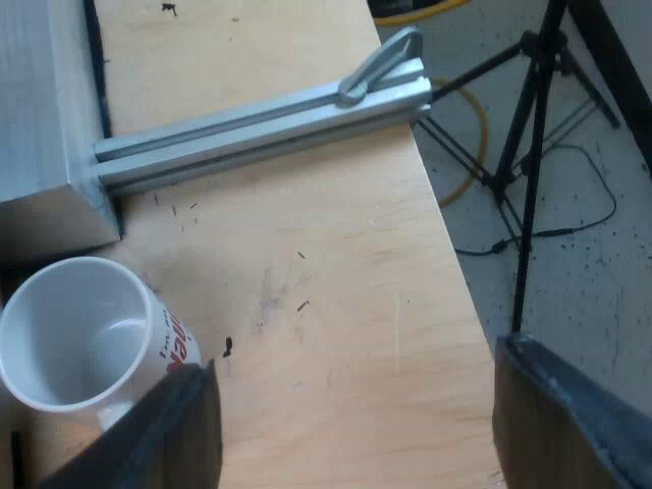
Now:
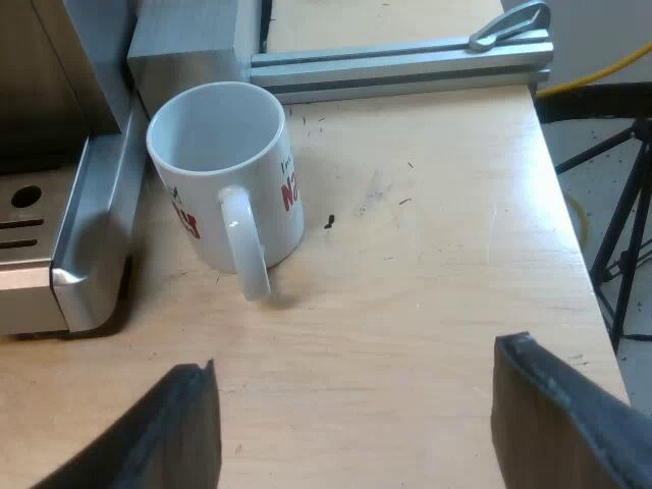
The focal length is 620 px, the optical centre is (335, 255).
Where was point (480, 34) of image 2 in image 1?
[350, 83]
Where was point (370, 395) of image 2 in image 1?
out of view
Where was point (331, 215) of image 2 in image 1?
[228, 338]
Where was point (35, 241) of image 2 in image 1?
out of view
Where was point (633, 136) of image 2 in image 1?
[521, 52]
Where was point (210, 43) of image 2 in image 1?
[38, 182]
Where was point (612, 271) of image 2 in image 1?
[515, 172]
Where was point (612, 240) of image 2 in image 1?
[510, 147]
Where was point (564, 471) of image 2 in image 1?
on the gripper
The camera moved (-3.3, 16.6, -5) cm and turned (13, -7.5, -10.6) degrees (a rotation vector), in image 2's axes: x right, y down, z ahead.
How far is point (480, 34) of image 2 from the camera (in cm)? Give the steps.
In image 1: (350, 83)
Lens distortion: small
Corrected for the turn = (350, 83) rotated by (-13, 7.5, 10.6) degrees = (448, 239)
Shift in y = 239 - 34 = 205 px
Pixels from centre = 239 - 255 = -16 px
Depth = (focal length * move down - pixels from centre * move ahead) / shift = (620 * 16.6 - (-16) * (-5)) / 205 = (10292 - 80) / 205 = 10212 / 205 = 49.8 cm
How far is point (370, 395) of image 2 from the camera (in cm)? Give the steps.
In image 1: out of view, so can't triangulate
Depth: about 36.0 cm
